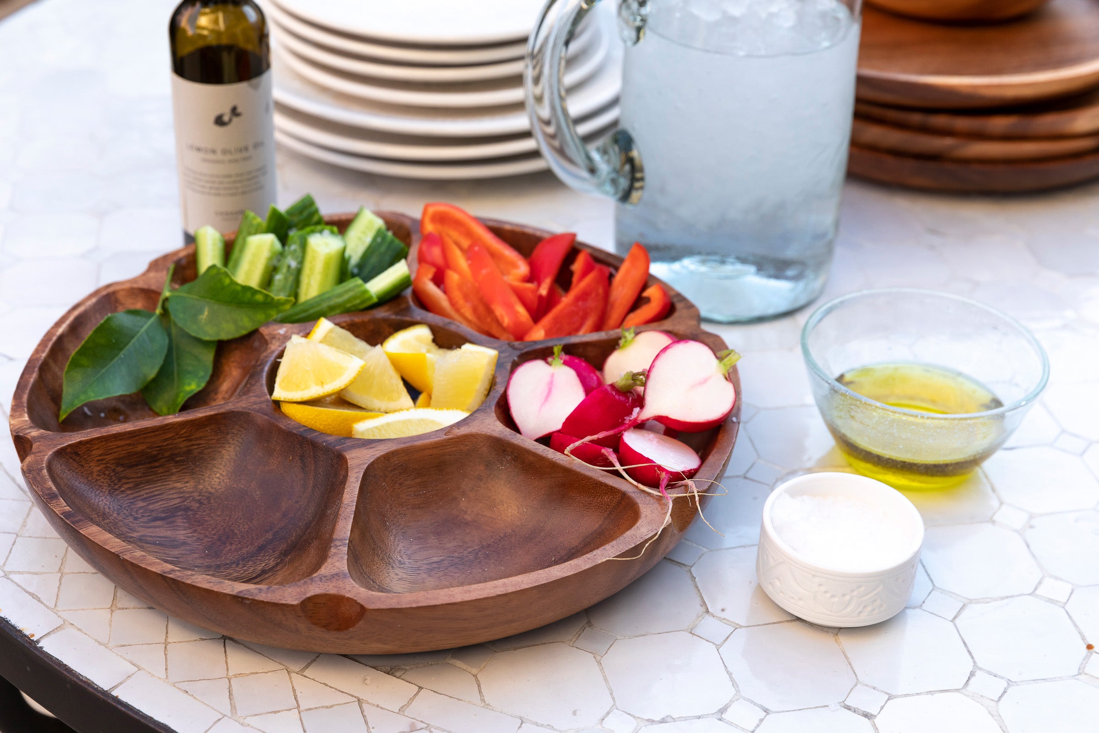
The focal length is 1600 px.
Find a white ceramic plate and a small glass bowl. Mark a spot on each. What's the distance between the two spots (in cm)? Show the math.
White ceramic plate: pixel (438, 119), depth ≈ 99.3 cm
Small glass bowl: pixel (918, 352), depth ≈ 86.2 cm
Gap in the image plane ≈ 30.4 cm
Depth gap = 99.3 - 86.2 = 13.1 cm
Distance = √(gap in the image plane² + depth gap²) = √(30.4² + 13.1²) = 33.1 cm
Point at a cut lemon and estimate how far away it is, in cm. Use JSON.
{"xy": [407, 423], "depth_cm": 75.1}
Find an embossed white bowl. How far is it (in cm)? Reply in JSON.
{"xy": [840, 582], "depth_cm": 69.1}
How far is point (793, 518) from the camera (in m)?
0.719
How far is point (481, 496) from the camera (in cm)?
74.0
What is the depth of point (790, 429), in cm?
83.9
